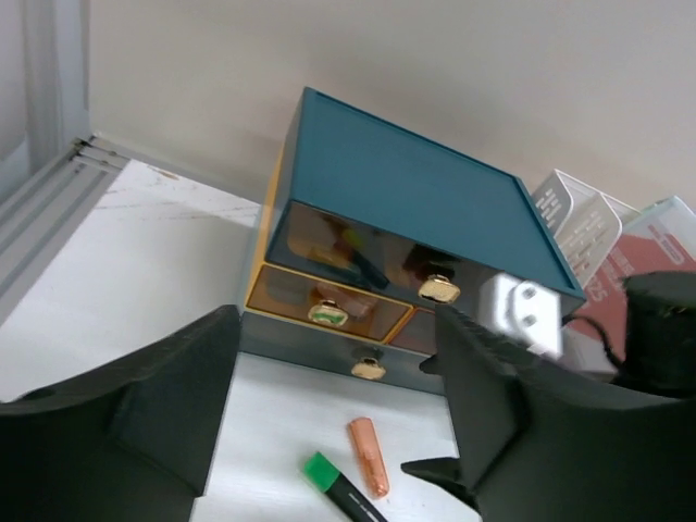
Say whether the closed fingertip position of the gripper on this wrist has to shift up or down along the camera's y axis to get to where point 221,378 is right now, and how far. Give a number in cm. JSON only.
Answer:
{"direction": "down", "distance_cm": 1.9}

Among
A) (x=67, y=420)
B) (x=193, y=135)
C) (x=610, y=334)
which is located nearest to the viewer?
(x=67, y=420)

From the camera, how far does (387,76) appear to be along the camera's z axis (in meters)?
0.588

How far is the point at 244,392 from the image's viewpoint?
0.465 metres

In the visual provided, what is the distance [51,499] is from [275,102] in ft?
2.043

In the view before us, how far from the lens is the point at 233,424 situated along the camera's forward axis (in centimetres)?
43.5

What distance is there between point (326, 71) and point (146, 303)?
385 millimetres

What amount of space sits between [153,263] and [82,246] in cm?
8.2

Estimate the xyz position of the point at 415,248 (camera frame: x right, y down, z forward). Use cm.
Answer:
(5.9, -1.7, 38.6)

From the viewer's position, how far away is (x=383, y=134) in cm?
50.5

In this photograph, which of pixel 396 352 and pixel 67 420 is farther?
pixel 396 352

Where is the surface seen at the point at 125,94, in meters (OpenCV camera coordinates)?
(-0.330, -0.253, 0.616)

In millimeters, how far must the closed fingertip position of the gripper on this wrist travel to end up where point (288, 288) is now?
276

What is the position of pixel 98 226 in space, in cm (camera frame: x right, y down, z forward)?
(-31.9, -5.1, 53.2)

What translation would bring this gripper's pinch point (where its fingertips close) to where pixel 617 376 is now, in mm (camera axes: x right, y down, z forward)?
(172, 52, 114)

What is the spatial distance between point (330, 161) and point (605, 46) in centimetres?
42.4

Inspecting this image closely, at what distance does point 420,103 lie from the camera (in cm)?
61.3

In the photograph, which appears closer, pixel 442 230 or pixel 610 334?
pixel 442 230

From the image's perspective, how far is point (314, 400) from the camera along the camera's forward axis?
0.494 metres

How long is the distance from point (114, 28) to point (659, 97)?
75.3 cm

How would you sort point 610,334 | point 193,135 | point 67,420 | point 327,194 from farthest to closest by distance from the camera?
1. point 193,135
2. point 610,334
3. point 327,194
4. point 67,420

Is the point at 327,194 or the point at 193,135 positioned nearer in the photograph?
the point at 327,194

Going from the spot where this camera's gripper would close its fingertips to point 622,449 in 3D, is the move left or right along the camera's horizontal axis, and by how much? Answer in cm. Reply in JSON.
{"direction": "right", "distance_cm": 3.9}

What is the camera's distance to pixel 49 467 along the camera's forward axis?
0.192ft

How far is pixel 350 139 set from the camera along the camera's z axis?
462mm

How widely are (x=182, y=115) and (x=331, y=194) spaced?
38.9cm

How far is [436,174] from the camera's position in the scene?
0.495m
